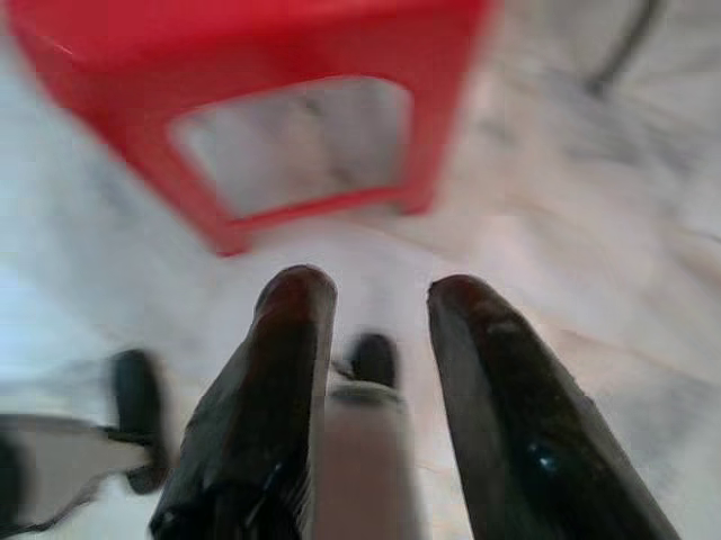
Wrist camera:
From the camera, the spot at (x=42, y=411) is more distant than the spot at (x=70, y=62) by 0.426 m.
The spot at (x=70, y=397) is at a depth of 0.638 m.
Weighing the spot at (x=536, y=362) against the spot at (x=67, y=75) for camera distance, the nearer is the spot at (x=536, y=362).
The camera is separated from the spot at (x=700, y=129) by 0.749 m.
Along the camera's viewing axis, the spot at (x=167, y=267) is 0.639 m out.
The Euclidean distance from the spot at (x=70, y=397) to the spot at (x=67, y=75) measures 0.574 m.
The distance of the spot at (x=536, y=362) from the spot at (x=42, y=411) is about 0.768 m.
